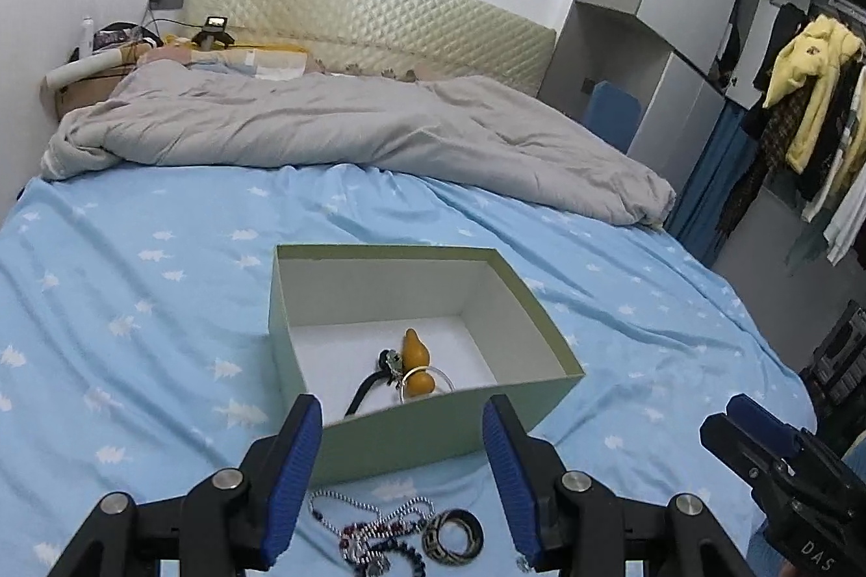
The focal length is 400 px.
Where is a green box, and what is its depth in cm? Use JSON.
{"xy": [339, 303], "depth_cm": 40.1}
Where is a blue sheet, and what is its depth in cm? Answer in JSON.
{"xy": [104, 355], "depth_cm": 30.5}
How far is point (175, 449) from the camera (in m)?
0.27
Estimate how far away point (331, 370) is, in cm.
37.9
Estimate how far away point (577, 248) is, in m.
0.75
